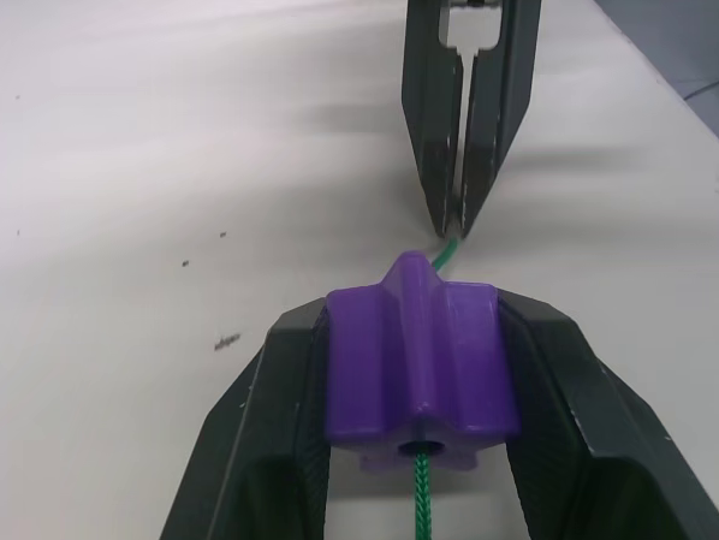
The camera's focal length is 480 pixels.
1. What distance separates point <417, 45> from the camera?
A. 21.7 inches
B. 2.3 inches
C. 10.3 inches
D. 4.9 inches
D
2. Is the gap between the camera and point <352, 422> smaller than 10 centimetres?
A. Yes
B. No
A
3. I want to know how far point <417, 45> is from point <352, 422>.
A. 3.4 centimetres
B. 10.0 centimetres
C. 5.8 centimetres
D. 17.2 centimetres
B
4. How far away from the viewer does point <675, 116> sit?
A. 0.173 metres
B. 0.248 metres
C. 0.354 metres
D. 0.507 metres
A
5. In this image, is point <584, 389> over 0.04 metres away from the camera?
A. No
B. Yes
B
